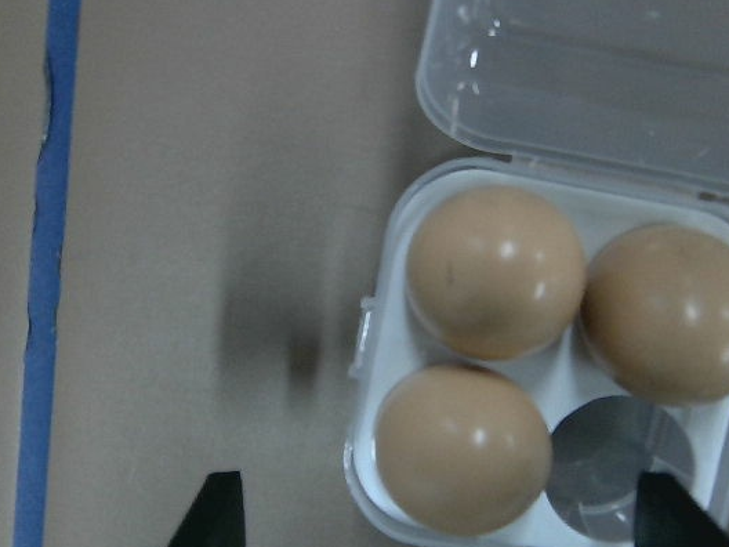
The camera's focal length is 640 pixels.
farther from camera: pixel 656,231 or pixel 316,282?
pixel 316,282
Pixel 68,236 is how far from the camera?
~20.5 centimetres
Could you work out the distance between pixel 316,282 and pixel 378,398?
~4.8 centimetres
Tell me the distance from the viewpoint to pixel 170,105.
~20.0 centimetres
what depth is pixel 378,398 at
~17.2 centimetres
Where along the depth axis is pixel 267,448, counting from the camera?
~20.8 centimetres
